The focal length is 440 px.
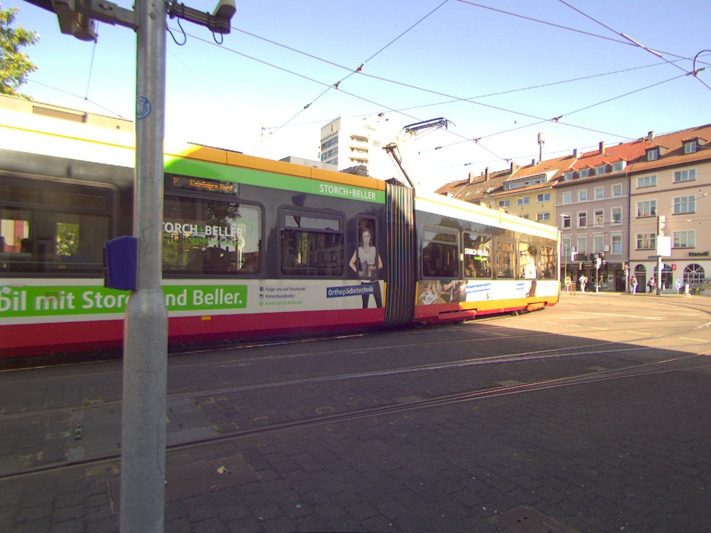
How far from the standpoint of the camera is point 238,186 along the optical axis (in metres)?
7.27

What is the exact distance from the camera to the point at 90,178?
589 centimetres

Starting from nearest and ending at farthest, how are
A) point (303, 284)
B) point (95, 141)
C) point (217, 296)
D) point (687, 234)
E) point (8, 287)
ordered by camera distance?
point (8, 287)
point (95, 141)
point (217, 296)
point (303, 284)
point (687, 234)

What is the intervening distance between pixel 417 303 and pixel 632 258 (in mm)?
56252

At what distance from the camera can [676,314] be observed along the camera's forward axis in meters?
15.7

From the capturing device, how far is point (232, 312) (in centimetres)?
717

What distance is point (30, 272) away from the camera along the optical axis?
540cm

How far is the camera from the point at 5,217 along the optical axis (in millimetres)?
5248

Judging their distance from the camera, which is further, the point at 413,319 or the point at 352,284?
the point at 413,319

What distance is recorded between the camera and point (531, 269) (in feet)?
52.6

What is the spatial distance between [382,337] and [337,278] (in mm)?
1581

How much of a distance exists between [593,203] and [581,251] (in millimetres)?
6280

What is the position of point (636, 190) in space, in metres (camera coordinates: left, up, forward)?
(-34.48, 9.02, 55.45)

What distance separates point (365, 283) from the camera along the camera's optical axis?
9.00 metres

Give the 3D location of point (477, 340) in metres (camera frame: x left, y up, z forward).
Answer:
(-2.42, -1.42, 8.79)

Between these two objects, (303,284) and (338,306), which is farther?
(338,306)

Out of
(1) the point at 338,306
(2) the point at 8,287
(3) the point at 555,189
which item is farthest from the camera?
(3) the point at 555,189

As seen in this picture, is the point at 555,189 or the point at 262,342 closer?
the point at 262,342

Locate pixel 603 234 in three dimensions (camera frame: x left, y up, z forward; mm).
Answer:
(-32402, 4078, 58865)

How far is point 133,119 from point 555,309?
17.5 metres

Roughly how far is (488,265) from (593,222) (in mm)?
54498

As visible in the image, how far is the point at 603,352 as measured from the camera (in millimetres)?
7851

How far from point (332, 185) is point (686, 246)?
56.9 m
